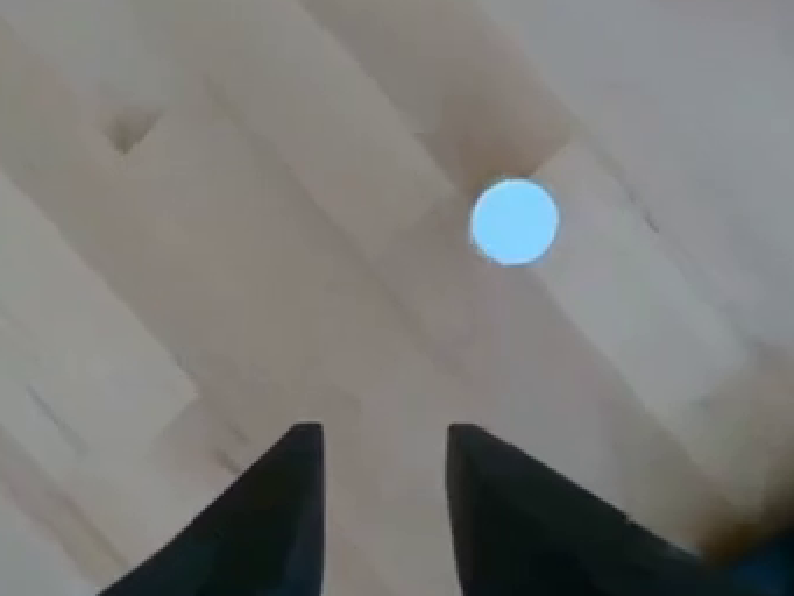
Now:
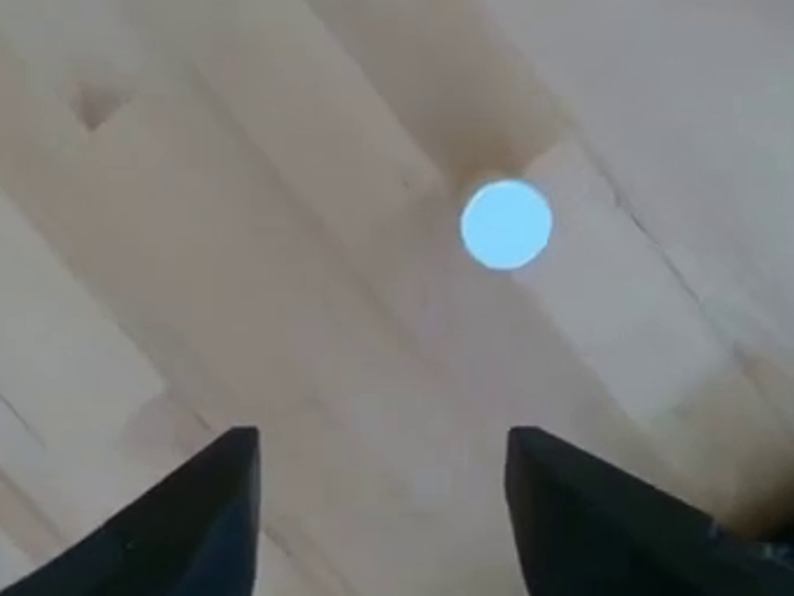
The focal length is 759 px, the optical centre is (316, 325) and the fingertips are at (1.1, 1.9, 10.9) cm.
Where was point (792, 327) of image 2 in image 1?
out of view
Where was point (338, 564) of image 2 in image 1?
[372, 565]
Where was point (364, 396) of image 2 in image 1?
[391, 396]
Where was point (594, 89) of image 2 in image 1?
[599, 92]
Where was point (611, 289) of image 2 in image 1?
[626, 285]
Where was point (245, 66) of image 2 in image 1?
[264, 85]
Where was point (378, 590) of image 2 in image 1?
[411, 590]
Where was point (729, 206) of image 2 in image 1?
[739, 200]
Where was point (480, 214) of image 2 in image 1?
[488, 212]
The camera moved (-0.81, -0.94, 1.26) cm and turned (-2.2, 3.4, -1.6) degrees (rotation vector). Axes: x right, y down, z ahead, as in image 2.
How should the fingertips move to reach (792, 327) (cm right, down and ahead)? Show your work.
Same point in image 1: out of view, so can't triangulate
Depth ≈ 27.8 cm
Right of the camera ≈ 17.6 cm
Down from the camera ≈ 0.1 cm
From the fingertips = (right, down, depth) - fingertips = (17.6, 0.1, 27.8) - (1.1, 1.9, 10.9) = (16.5, -1.8, 16.9) cm
Between the fingers? no
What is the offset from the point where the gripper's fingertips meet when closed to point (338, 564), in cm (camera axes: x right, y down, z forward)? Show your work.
Same point in image 1: (372, 565)
Lens distortion: small
Without the rotation = (372, 565) rotated by (2.2, -3.4, 1.6) degrees = (320, 534)
Disparity in y = 534 - 564 = -30 px
Pixels from centre = 534 - 325 = 209 px
Depth = (focal length * move down - pixels from centre * move ahead) / disparity = (759 * (-0.94) - 209 * 1.26) / (-30) = (-713.46 - 263.34) / (-30) = -976.8 / (-30) = 32.6 cm
Right of the camera = (x - centre x) * depth / focal length = (338 - 316) * 32.6 / 759 = 0.9 cm
Down from the camera = (y - centre y) * depth / focal length = (564 - 325) * 32.6 / 759 = 10.3 cm
From the fingertips = (right, down, depth) - fingertips = (0.9, 10.3, 32.6) - (1.1, 1.9, 10.9) = (-0.2, 8.4, 21.7) cm
Between the fingers? no
